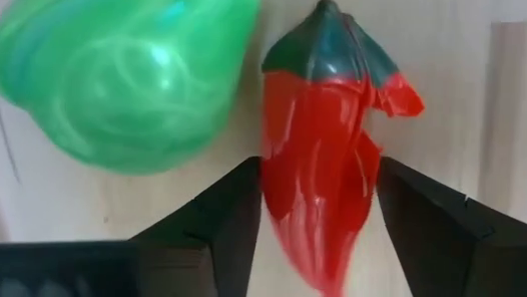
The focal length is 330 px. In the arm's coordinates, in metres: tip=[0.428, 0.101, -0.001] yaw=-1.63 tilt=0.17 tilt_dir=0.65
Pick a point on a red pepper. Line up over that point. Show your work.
Red pepper: pixel (324, 167)
Spot straight below the gripper: (327, 172)
Offset right in the picture ≈ -0.001 m
Offset up in the picture ≈ 0.010 m
Picture right, in the arm's axes = (cos(yaw), sin(yaw)) = (cos(-1.63), sin(-1.63)) = (-0.059, -0.998)
Picture up, in the arm's axes = (-sin(yaw), cos(yaw)) = (0.998, -0.059)
Move = offset right * picture right + offset up * picture up = -0.001 * (-0.059, -0.998) + 0.010 * (0.998, -0.059) = (0.010, 0.000) m
Target = tip + move = (0.428, 0.101) + (0.010, 0.000) = (0.438, 0.101) m
Distance to move = sqrt(0.010^2 + 0.000^2) = 0.010 m
Lined up already (within 0.02 m)? 0.010 < 0.02, so yes
